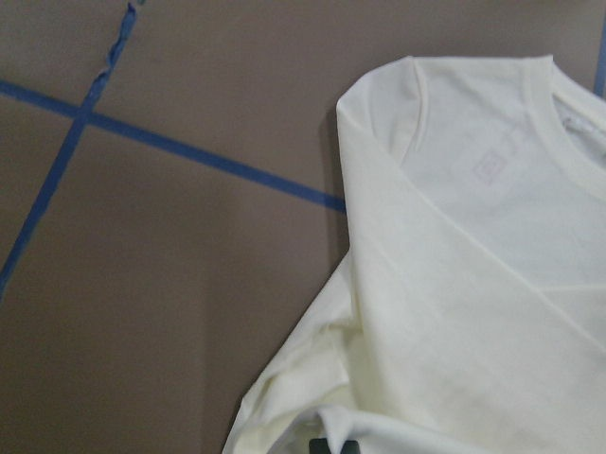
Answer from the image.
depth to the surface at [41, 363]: 28.6 cm.
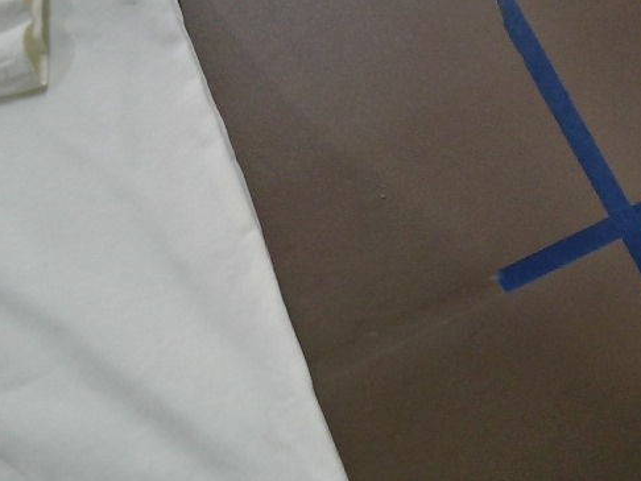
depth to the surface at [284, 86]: 27.7 cm.
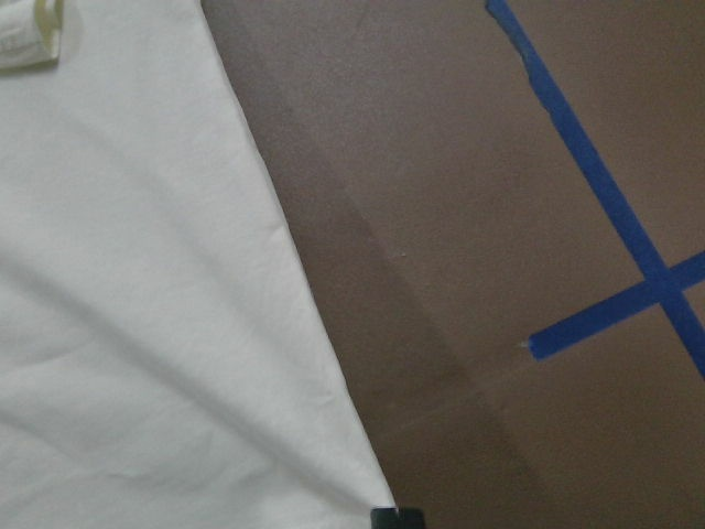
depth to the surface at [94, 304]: 20.6 cm.
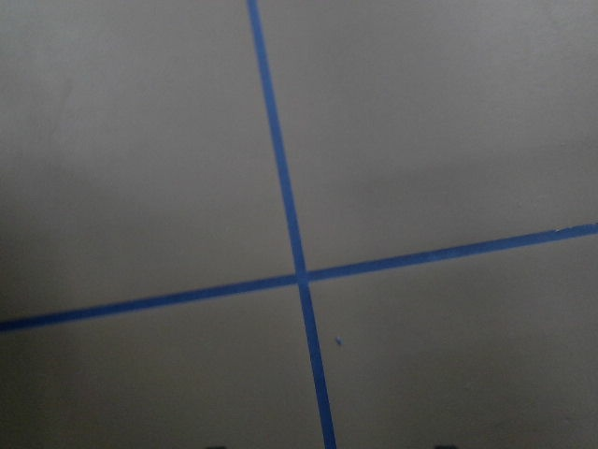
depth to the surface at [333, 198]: 39.9 cm.
